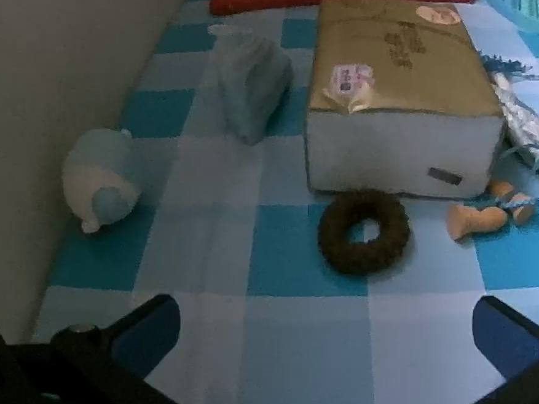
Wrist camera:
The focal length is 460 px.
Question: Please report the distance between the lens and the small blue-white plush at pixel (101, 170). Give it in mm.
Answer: about 201 mm

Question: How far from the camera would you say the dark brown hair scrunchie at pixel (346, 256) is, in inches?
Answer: about 8.0 in

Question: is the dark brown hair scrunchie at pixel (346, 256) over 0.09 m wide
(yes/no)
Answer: no

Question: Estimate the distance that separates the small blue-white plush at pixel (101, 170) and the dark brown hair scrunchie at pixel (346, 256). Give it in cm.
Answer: about 12.4 cm

